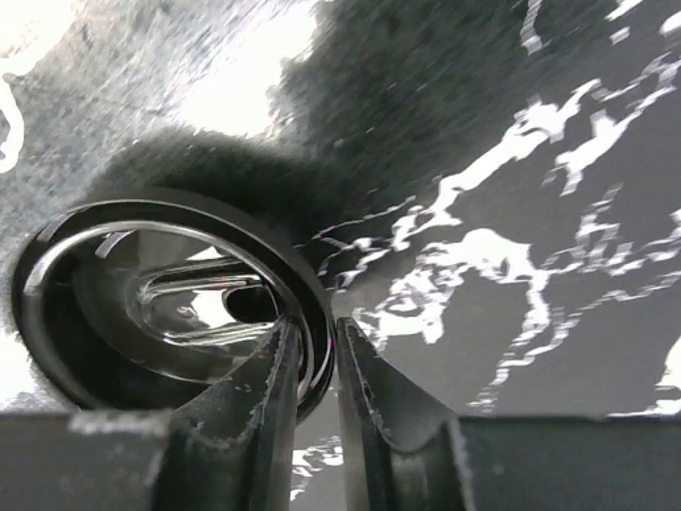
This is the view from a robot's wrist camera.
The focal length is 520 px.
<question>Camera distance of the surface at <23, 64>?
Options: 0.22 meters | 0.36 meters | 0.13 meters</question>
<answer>0.13 meters</answer>
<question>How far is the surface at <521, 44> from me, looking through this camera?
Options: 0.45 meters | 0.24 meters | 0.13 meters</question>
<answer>0.13 meters</answer>
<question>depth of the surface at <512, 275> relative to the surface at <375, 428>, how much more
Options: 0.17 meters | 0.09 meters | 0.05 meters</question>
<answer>0.09 meters</answer>
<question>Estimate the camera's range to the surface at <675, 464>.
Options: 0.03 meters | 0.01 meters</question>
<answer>0.03 meters</answer>
